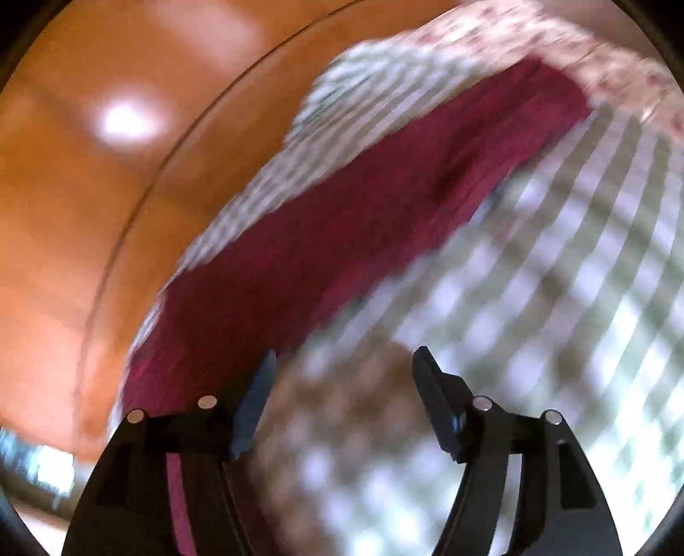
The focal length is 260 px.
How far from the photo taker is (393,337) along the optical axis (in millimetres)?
140

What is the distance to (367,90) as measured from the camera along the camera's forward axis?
0.273 meters

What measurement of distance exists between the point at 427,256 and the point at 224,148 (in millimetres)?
401

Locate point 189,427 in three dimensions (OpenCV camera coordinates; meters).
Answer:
(-0.048, 0.046, 0.065)

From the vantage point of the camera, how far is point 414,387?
119mm

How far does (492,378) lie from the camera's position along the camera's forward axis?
9.7 cm

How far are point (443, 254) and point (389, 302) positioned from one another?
0.140 feet

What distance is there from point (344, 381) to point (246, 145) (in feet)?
1.379

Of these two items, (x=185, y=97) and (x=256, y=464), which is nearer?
(x=256, y=464)

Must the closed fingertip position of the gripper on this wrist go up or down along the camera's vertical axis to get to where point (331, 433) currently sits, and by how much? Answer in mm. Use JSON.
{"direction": "down", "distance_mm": 47}

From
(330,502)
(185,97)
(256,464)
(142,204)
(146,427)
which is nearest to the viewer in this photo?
(146,427)

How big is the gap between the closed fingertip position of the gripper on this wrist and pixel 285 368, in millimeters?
62

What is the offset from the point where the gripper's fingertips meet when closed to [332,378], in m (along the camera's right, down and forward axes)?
(-0.006, 0.019, 0.019)

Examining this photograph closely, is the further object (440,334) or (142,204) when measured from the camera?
(142,204)

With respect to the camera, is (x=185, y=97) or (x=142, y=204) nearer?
(x=185, y=97)

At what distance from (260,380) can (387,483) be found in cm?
8.0

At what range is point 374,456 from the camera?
109 millimetres

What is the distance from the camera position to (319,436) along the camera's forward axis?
0.132m

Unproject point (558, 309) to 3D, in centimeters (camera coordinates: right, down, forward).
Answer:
(10.0, 1.1, 8.9)

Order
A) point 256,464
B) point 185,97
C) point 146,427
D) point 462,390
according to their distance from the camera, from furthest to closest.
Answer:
point 185,97
point 256,464
point 462,390
point 146,427

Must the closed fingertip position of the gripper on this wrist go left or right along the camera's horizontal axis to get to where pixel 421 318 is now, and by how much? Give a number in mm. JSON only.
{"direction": "right", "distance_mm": 42}

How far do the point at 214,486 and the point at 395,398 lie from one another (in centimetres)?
9.7

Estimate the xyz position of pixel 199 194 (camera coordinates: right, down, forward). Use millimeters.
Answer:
(-254, -163, 405)

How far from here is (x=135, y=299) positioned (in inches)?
17.49

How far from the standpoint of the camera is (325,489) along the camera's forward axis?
113 mm

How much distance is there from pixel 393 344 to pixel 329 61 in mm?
462

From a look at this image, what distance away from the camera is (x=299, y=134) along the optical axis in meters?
0.331
